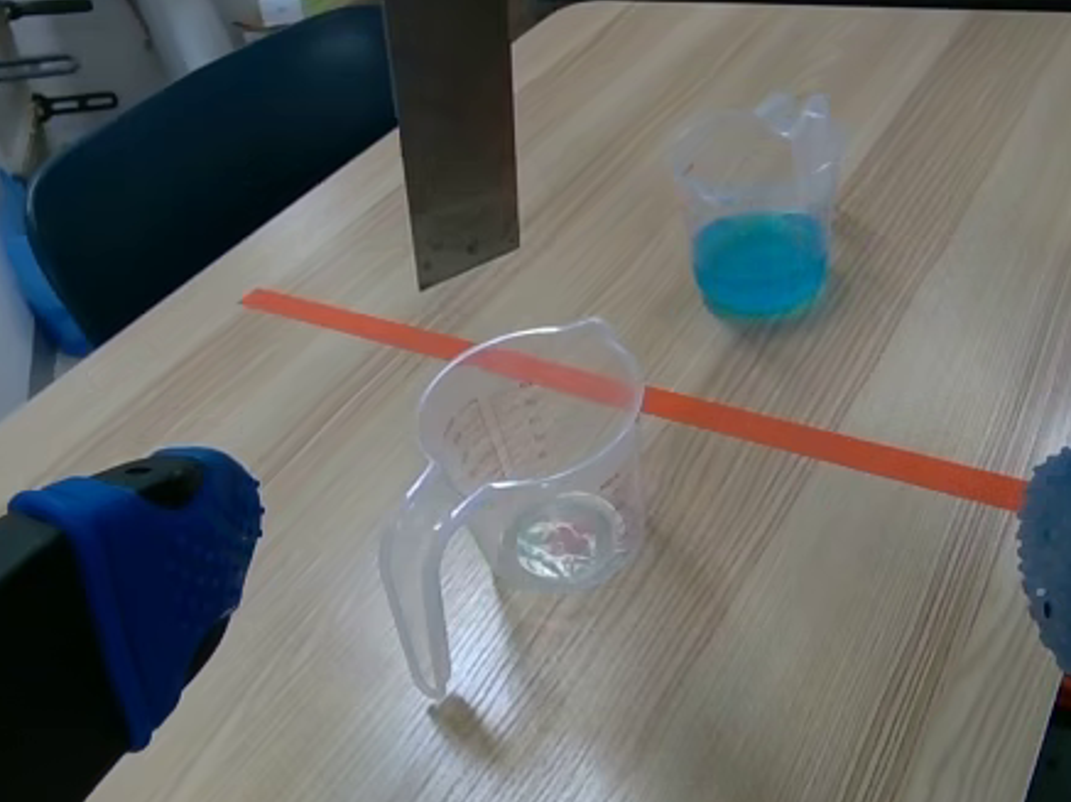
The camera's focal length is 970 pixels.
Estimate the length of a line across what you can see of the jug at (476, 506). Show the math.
True size ≈ 12.2 cm
Edge pixels: (383, 574), (644, 387)
Size in pixels = √((644 - 383)² + (574 - 387)²) = 321 px
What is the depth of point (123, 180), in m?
0.737
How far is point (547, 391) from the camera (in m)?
0.431
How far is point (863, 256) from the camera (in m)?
0.565
